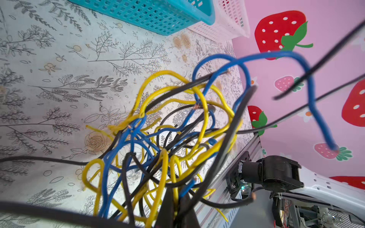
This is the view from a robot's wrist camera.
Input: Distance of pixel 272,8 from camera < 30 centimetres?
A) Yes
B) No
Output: B)
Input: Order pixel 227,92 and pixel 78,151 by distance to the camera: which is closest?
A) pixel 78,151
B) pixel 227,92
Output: A)
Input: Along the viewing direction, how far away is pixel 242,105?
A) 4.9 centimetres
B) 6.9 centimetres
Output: B)
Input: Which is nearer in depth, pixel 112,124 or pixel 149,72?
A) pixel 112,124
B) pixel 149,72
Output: A)
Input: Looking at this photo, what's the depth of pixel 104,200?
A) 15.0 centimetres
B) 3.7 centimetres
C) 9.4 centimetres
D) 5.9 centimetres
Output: C)
